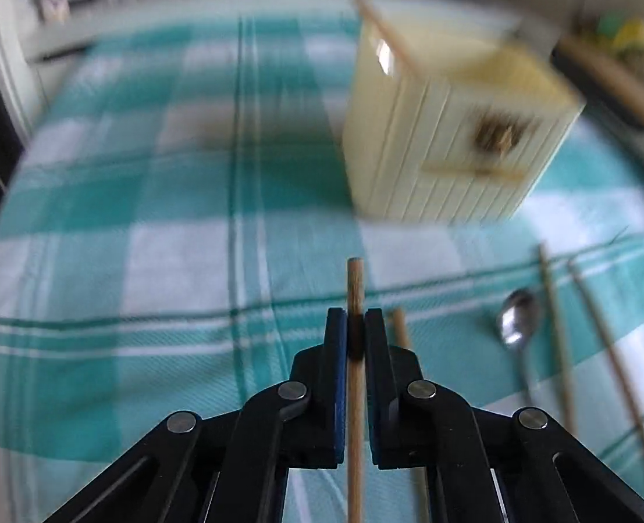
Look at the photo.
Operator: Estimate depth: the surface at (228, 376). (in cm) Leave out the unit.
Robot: 20.6
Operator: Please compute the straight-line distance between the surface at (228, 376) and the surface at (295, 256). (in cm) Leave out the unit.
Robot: 9.8
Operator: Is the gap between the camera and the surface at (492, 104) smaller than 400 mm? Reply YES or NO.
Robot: YES
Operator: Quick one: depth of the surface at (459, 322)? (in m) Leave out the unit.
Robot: 0.239
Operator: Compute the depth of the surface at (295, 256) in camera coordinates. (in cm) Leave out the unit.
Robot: 25.8
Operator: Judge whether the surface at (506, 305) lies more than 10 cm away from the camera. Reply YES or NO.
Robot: YES
